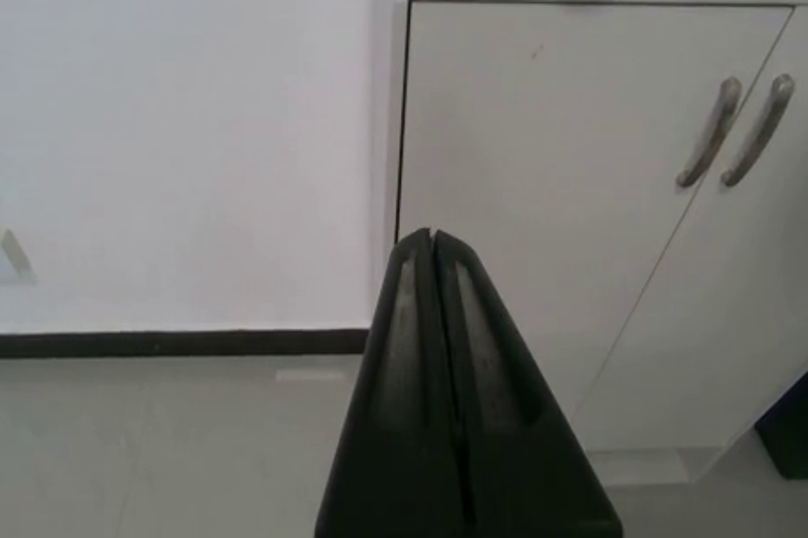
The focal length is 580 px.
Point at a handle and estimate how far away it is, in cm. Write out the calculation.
Location: (782, 84)
Edges: (730, 186), (791, 76)
Apparent size = √((791 - 730)² + (186 - 76)²) = 126 px
True size ≈ 8.5 cm
Depth = focal length · true size / apparent size = 580 · 8.5 / 126 = 39.1 cm
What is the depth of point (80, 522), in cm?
79.4
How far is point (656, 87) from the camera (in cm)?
36.8
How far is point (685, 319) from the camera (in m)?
0.56
